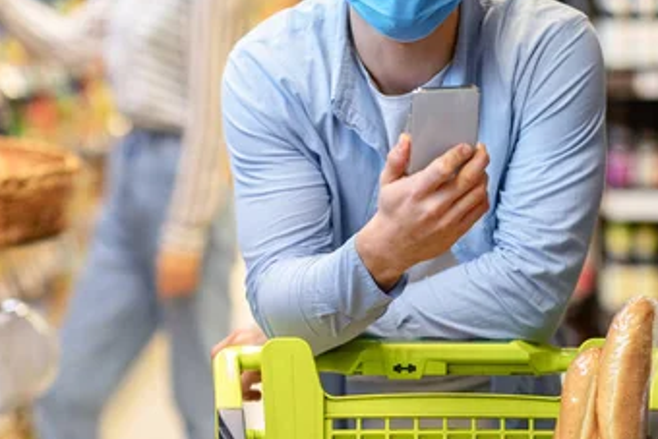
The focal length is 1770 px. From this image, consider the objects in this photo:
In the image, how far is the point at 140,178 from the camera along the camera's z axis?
15.8ft

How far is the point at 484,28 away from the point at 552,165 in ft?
0.71

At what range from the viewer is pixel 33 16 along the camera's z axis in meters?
5.02

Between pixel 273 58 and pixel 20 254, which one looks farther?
pixel 20 254

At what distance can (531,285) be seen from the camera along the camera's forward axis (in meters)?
2.30

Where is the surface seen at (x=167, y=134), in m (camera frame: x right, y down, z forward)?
(-0.44, -0.23, 4.80)

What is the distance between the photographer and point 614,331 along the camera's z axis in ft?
6.51

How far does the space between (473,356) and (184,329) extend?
266 cm

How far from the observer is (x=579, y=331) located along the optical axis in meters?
7.38

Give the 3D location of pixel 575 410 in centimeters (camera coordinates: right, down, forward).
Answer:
(28, 22, 203)

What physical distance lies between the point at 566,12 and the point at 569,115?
152 mm

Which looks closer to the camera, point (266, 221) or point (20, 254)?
point (266, 221)

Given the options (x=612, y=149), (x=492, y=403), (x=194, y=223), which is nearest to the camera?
(x=492, y=403)

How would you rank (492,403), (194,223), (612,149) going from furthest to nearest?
(612,149), (194,223), (492,403)

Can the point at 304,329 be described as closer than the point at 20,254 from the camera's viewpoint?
Yes

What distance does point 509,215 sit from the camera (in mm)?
2322

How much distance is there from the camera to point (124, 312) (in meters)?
4.79

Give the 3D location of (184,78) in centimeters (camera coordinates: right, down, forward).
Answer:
(-38, -38, 470)

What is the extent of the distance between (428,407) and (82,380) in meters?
2.66

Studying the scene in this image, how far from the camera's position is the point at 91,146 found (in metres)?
8.21

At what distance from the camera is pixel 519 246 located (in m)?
2.29

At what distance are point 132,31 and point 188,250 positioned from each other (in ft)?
2.02

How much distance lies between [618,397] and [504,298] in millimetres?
378
